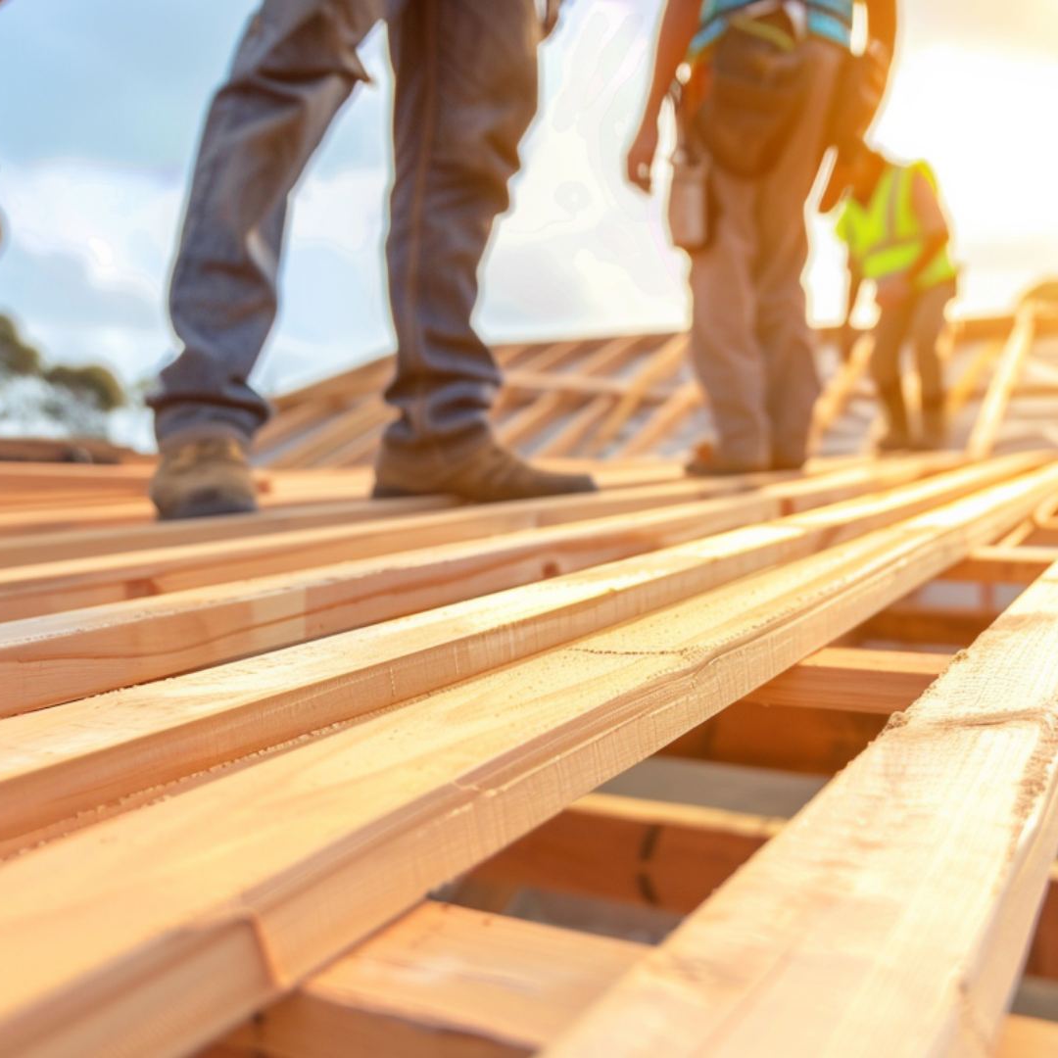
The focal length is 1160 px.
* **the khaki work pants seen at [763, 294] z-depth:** 111.1 in
